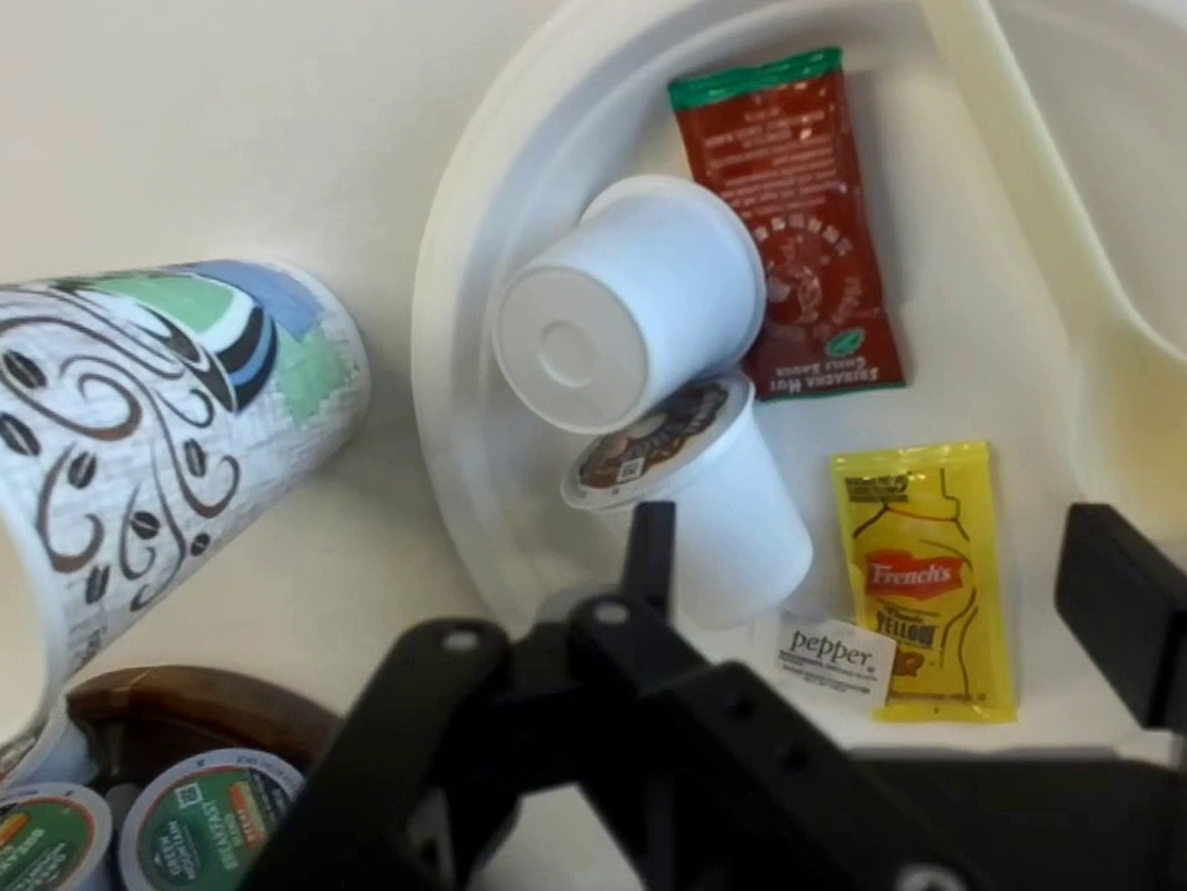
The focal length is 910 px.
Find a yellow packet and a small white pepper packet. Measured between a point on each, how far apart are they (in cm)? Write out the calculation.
Yellow packet: pixel (935, 558), depth ≈ 22.7 cm
Small white pepper packet: pixel (831, 656), depth ≈ 24.6 cm
Gap across the image ≈ 3.7 cm
Depth gap = 24.6 − 22.7 = 1.9 cm
Distance = √(gap across the image² + depth gap²) = √(3.7² + 1.9²) = 4.2 cm
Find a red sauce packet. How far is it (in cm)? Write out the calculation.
Location: (799, 234)
Opposite edges: (754, 67), (819, 393)
Size in the image = √((819 − 754)² + (393 − 67)²) = 332 px
Physical size ≈ 7.4 cm
Distance from the camera = focal length × physical size / size in the image = 910 × 7.4 / 332 = 20.3 cm
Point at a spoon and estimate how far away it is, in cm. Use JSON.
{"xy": [1151, 420], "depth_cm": 20.1}
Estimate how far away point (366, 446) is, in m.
0.264
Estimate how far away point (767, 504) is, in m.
0.205
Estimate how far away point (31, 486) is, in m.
0.150
